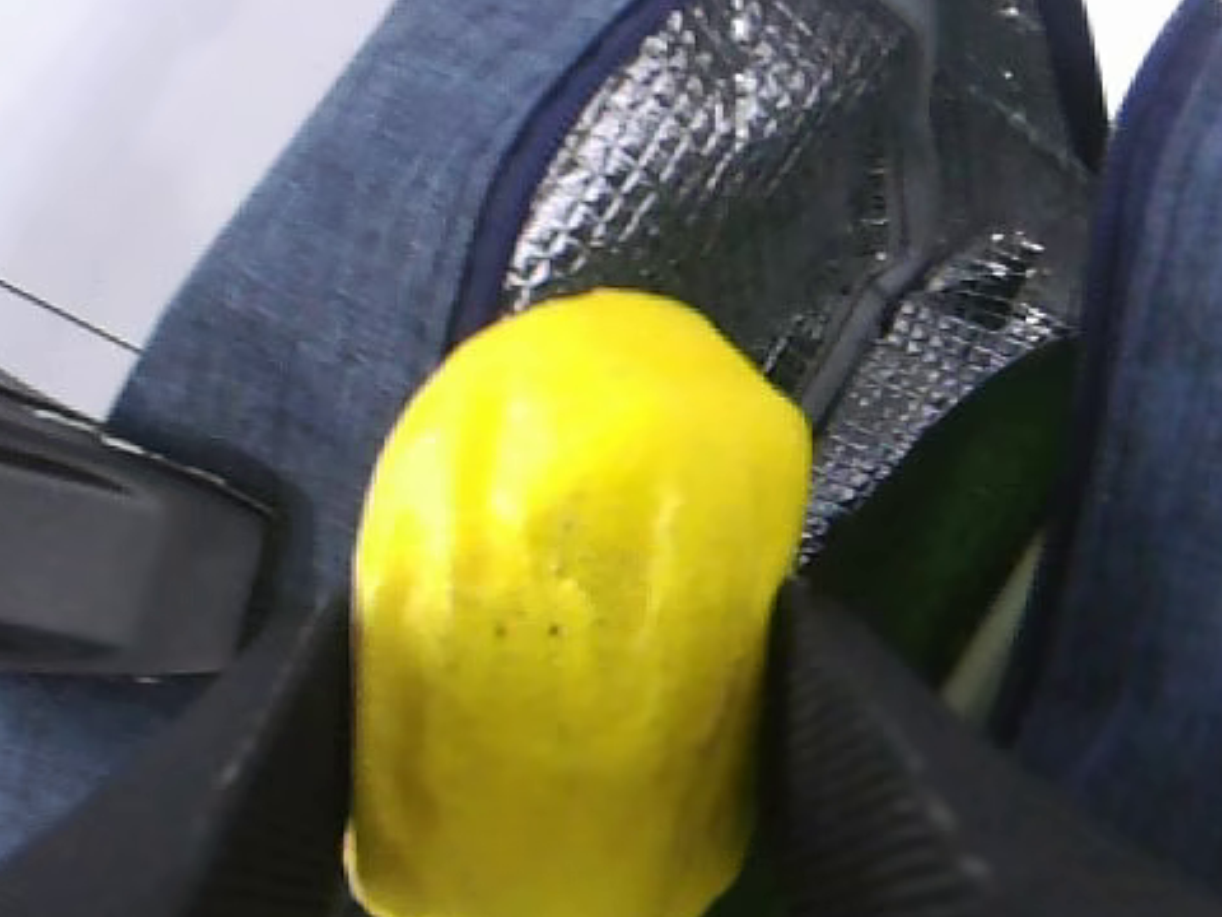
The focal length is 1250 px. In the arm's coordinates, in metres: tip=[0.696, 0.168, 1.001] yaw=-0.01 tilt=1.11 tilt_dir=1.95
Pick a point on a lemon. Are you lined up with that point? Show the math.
Lemon: pixel (571, 645)
Where the gripper would land if lowered straight down: (551, 679)
Offset right in the image ≈ 0.013 m
Offset up in the image ≈ -0.004 m
Image right, in the arm's axes = (cos(yaw), sin(yaw)) = (cos(-0.01), sin(-0.01)) = (1.000, -0.010)
Image up, in the arm's axes = (-sin(yaw), cos(yaw)) = (0.010, 1.000)
Move = offset right · image right + offset up · image up = 0.013 · (1.000, -0.010) + (-0.004) · (0.010, 1.000) = (0.013, -0.004) m
New position = tip + move = (0.696, 0.168) + (0.013, -0.004) = (0.709, 0.164) m
Length of the move = √(0.013² + (-0.004)²) = 0.014 m
Lined up (within 0.02 m)? 0.014 < 0.02, so yes
